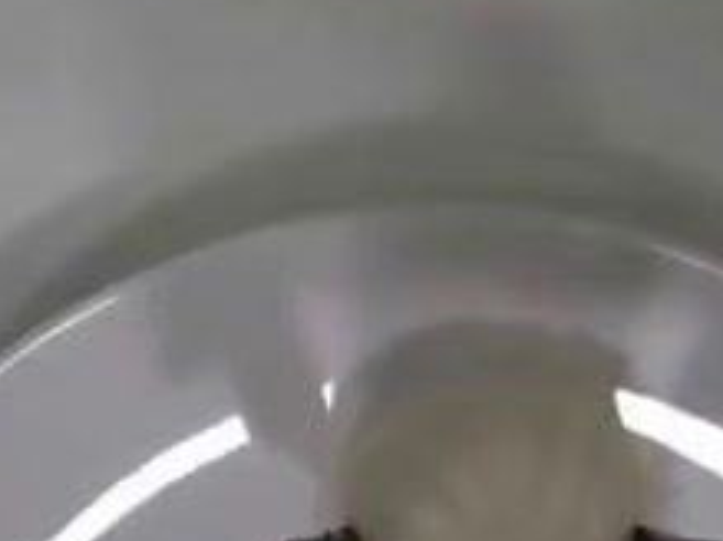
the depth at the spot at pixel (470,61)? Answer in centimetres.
25.7 cm.

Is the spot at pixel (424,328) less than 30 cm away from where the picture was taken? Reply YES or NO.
YES.

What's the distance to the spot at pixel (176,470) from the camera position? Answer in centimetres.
24.0 cm.

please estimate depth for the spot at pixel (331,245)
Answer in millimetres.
233 mm.

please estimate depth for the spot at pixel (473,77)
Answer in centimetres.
25.7 cm.

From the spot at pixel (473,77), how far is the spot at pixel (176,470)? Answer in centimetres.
11.3 cm.

